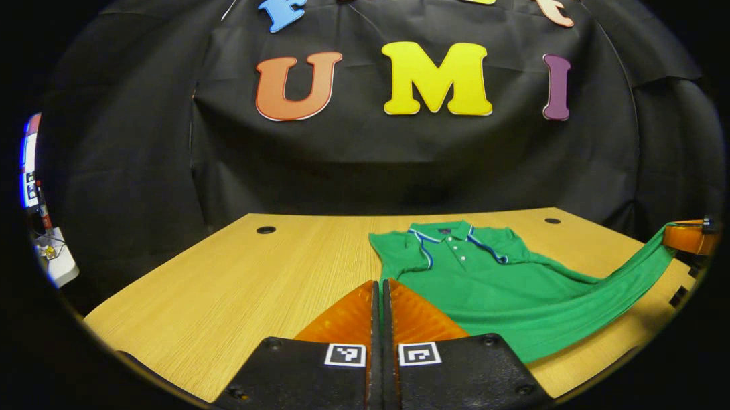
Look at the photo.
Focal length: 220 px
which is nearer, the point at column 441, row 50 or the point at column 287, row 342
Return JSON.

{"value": "point at column 287, row 342"}

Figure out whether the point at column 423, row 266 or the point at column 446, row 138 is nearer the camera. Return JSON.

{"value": "point at column 423, row 266"}

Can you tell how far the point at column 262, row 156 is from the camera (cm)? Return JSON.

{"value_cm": 65.8}

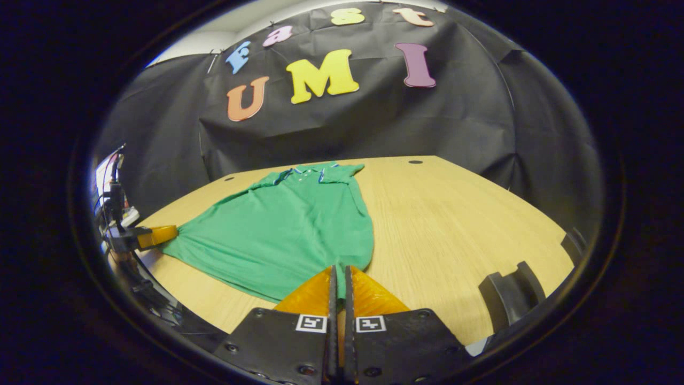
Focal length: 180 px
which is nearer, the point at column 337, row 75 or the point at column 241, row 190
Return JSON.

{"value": "point at column 241, row 190"}

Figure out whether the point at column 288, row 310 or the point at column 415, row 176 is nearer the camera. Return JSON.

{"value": "point at column 288, row 310"}

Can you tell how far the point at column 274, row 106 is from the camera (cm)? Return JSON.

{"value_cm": 70.8}

